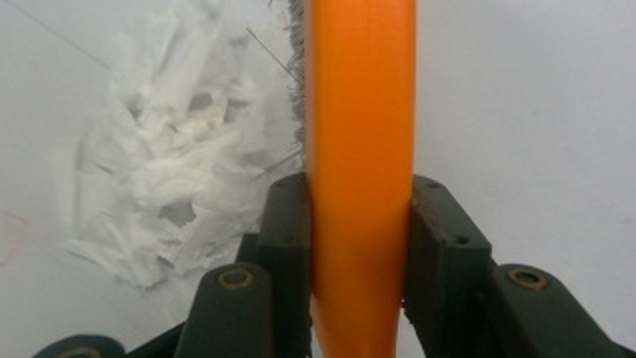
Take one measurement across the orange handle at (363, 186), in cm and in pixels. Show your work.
Physical size ~ 2.1 cm
Endpoints: (311, 186), (411, 186)
Size in the image = 411 - 311 = 100 px
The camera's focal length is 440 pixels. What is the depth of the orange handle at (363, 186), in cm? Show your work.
Depth = focal length * physical size / size in the image = 440 * 2.1 / 100 = 9.2 cm
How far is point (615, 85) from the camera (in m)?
0.211
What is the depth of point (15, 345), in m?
0.195
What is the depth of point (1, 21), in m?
0.244
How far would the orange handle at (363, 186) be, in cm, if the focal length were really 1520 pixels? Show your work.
Depth = focal length * physical size / size in the image = 1520 * 2.1 / 100 = 31.9 cm
